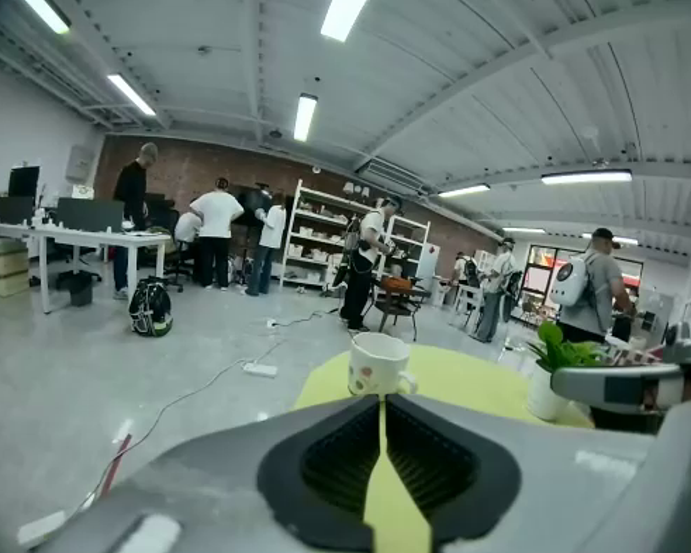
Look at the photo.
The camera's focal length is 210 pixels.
How much distance separates the camera from the spot at pixel (387,166)? Give it in feet. Roughly is fine. Don't use digits.
thirteen feet
Is the distance from the camera to the spot at pixel (297,327) greater than the distance to the spot at pixel (321,279)? Answer yes or no.
no
Kindly provide the distance between the spot at pixel (387,166) and the spot at pixel (372,117). Give it in feet. Roughly is fine. Don't use digits.
four feet
Relative to the camera, is the spot at pixel (372,117) farther off than the spot at pixel (432,113)? Answer yes or no.
yes
i need the depth for the spot at pixel (335,99)
Give it in feet. Roughly is fine. Don't use digits.
eight feet
Tell me the distance between the camera and the spot at pixel (398,117). Give it in feet. Roughly is fine. Don't use digits.
eight feet
